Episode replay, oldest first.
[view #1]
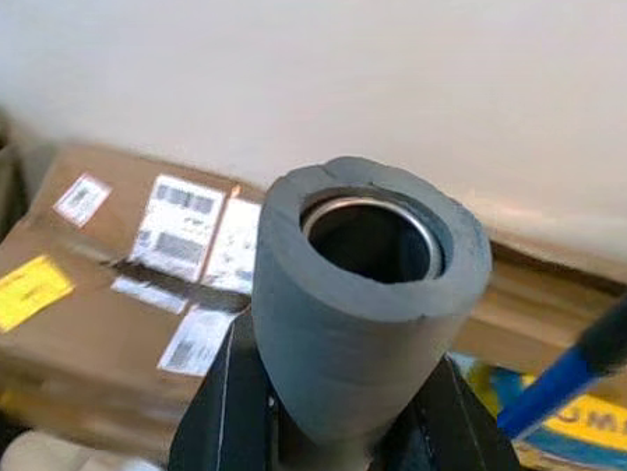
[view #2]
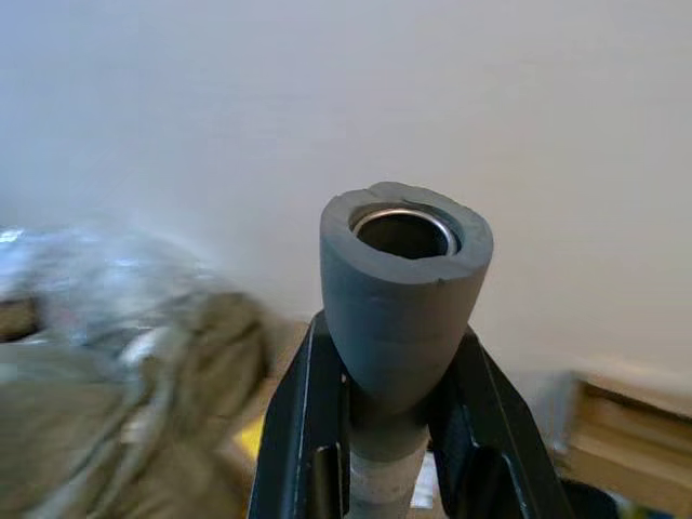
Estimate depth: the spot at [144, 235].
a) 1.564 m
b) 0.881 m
b
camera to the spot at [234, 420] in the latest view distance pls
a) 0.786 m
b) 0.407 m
a
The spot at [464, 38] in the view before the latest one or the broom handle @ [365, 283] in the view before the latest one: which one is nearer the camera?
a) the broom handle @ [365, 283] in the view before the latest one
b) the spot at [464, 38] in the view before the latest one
a
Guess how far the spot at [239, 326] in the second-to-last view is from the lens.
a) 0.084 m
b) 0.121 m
a
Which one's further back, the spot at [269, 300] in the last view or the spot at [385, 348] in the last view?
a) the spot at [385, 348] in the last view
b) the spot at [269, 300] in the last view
b
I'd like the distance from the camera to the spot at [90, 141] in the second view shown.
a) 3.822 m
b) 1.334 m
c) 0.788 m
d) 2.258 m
c
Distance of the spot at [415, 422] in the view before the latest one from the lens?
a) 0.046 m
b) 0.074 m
b
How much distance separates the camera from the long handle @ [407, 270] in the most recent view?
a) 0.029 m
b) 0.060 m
b
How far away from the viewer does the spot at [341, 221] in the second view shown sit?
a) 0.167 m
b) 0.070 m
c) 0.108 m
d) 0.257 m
b
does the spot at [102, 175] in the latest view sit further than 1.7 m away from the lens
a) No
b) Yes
a
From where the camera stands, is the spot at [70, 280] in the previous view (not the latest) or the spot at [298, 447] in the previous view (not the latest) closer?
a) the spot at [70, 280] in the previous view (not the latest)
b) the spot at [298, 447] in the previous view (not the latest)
b
